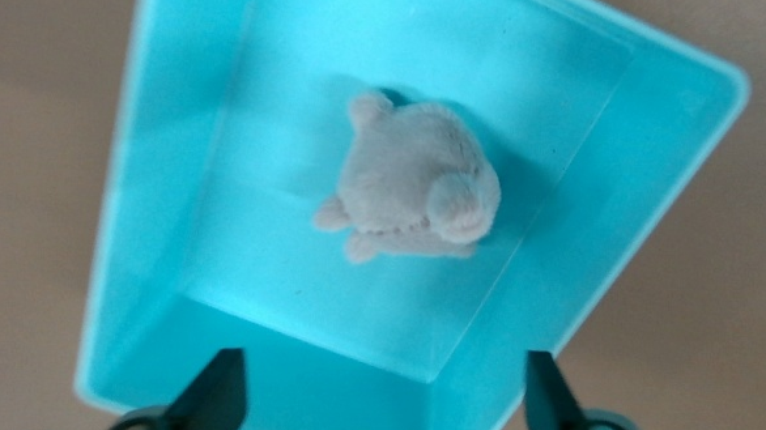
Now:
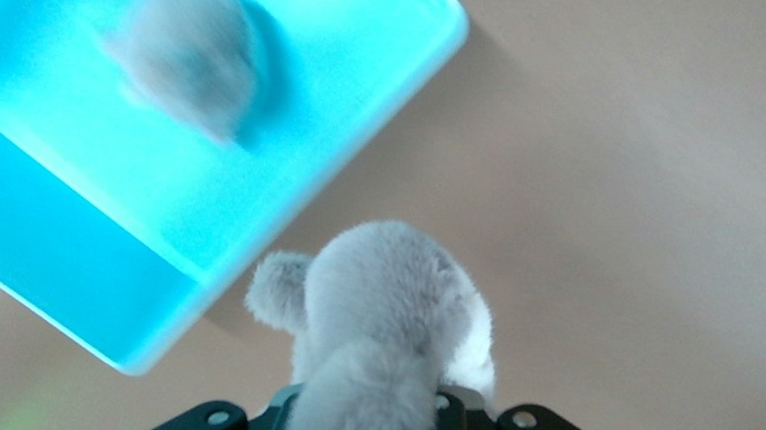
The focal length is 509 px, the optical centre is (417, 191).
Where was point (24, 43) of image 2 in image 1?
[217, 223]
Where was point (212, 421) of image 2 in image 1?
on the gripper
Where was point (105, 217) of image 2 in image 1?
[332, 352]
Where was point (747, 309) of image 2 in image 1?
out of view
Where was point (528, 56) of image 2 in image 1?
[745, 62]
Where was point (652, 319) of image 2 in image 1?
out of view
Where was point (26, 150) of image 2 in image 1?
[244, 315]
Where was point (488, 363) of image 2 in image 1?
moved
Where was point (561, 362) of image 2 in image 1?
out of view
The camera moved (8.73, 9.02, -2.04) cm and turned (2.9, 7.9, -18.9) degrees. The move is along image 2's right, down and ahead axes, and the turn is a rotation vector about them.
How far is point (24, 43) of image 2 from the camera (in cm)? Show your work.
Match in image 1: (217, 223)
Lens distortion: small
Corrected for the turn = (217, 223) rotated by (-2.9, -7.9, 18.9) degrees = (128, 168)
Parallax in y = 168 - 43 = 125 px
Pixels from centre = 168 - 191 = -23 px
Depth = (focal length · move down - pixels from centre · move ahead) / parallax = (509 · 9.02 - (-23) · (-2.04)) / 125 = (4591.18 - 46.92) / 125 = 4544.26 / 125 = 36.4 cm
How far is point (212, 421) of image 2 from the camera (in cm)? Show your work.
Match in image 1: it moves with the camera, so can't triangulate
Depth ≈ 10.8 cm
